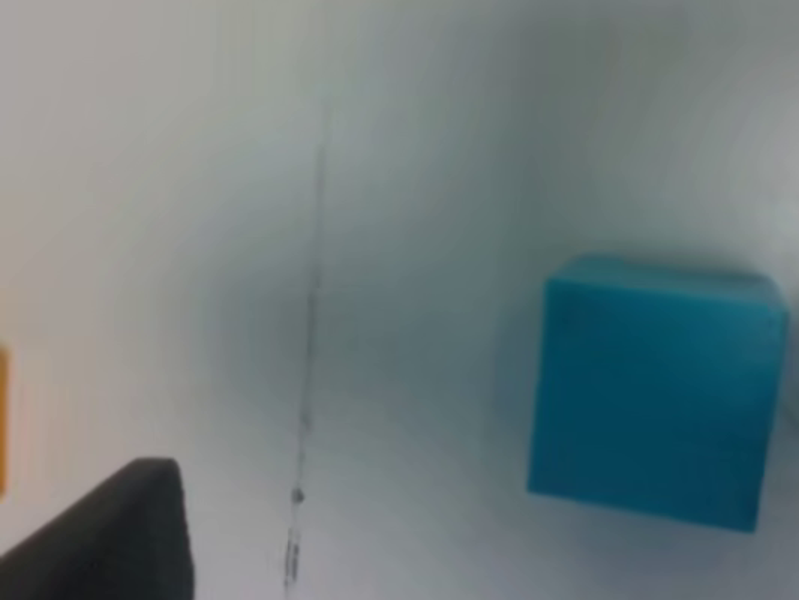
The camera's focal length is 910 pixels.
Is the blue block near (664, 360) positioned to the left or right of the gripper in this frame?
For the blue block near (664, 360), it's right.
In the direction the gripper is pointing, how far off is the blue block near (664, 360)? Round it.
Something like 0.04 m.
